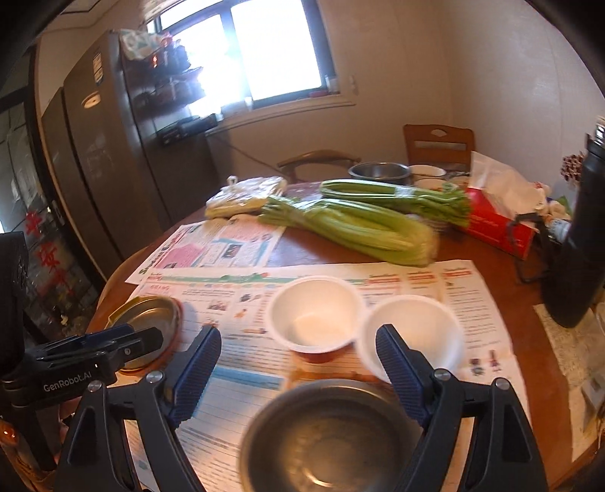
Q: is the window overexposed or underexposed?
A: overexposed
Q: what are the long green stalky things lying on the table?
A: bunches of celery
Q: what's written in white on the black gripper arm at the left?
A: genrobot.ai
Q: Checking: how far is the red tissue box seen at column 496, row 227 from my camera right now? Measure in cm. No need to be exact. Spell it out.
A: Thirty-one centimetres
